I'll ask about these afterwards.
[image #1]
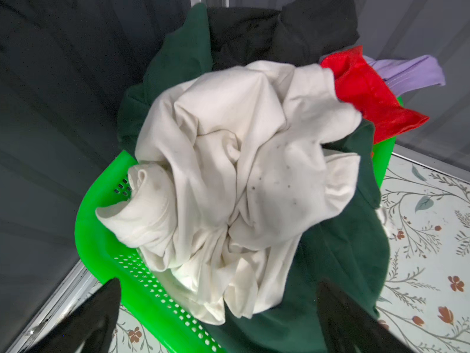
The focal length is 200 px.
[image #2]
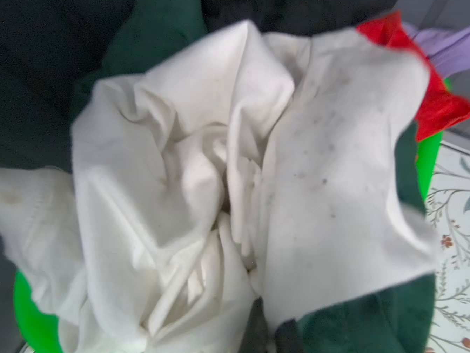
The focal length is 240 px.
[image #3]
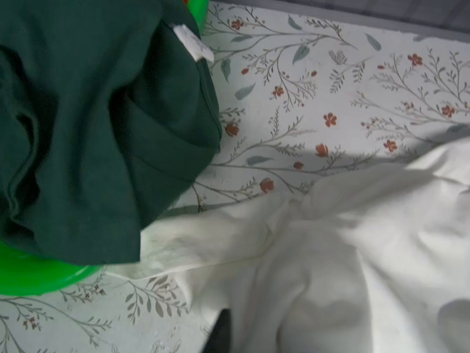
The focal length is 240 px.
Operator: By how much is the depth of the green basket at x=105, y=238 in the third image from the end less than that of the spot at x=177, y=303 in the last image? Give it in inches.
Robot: 1.5 inches
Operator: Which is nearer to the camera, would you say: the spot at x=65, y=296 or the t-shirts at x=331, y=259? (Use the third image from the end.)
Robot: the t-shirts at x=331, y=259
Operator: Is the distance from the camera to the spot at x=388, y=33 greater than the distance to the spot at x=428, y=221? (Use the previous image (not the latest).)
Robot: no
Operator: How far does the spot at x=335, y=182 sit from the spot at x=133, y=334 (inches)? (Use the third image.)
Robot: approx. 9.4 inches
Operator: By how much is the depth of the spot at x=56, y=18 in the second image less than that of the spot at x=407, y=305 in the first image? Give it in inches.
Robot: 1.7 inches
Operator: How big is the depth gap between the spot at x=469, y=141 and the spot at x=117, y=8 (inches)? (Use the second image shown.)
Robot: approx. 1.9 inches
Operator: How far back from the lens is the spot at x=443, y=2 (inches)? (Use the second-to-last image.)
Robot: approx. 8.1 inches
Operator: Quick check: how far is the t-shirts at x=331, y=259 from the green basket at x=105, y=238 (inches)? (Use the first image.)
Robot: approx. 8.4 inches
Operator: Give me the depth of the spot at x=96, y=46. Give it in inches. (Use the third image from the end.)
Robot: approx. 7.9 inches
